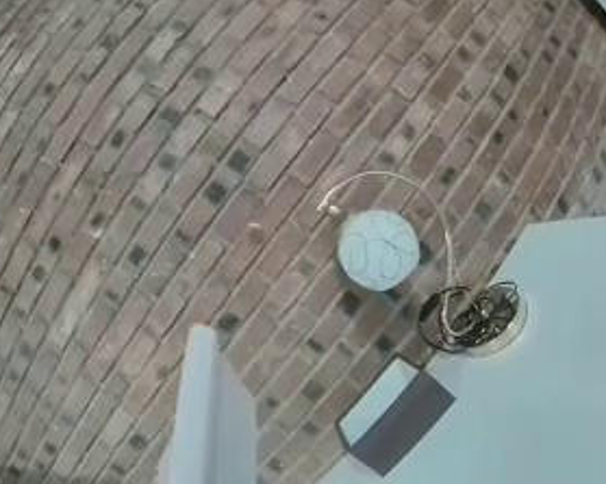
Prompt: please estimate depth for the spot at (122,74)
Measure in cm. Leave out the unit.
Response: 65.1

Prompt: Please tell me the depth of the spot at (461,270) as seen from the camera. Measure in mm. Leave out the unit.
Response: 724

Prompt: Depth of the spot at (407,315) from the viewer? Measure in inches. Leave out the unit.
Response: 27.5

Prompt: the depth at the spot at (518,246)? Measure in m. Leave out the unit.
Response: 0.733

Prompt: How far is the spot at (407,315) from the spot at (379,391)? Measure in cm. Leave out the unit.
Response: 17.1

